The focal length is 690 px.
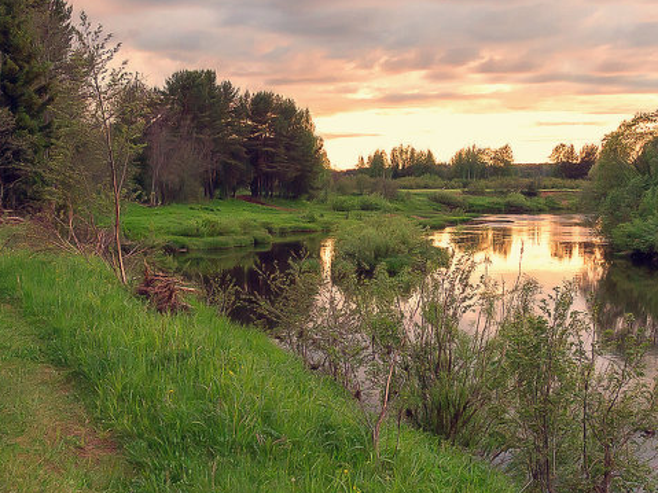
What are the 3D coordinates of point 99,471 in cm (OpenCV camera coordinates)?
(-172, 169, 505)

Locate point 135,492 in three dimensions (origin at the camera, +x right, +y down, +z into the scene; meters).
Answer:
(-1.39, 1.76, 4.82)

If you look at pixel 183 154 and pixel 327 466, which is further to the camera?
pixel 183 154

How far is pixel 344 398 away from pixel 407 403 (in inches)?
45.1

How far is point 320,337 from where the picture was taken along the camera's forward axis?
37.6ft

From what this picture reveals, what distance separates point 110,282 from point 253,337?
2.81m

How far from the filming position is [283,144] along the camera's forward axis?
7405 cm

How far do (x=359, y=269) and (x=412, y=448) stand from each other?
23.9m

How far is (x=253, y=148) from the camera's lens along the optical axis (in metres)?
73.2

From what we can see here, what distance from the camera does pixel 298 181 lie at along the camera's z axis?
7898 centimetres

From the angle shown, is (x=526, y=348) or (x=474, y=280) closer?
(x=526, y=348)

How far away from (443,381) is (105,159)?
856 cm

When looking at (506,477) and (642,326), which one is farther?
(642,326)

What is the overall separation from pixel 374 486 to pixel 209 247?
37.4 metres

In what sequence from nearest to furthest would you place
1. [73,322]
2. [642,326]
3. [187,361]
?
1. [187,361]
2. [73,322]
3. [642,326]

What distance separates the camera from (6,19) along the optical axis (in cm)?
2826

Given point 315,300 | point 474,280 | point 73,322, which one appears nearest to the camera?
point 73,322

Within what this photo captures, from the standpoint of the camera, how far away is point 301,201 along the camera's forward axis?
262ft

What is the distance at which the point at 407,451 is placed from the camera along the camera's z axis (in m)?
5.98

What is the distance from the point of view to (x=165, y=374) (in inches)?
268

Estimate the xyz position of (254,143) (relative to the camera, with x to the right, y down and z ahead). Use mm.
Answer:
(-7886, -10667, 72585)

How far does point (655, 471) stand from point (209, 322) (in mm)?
6870

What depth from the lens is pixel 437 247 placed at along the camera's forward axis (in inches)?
1289
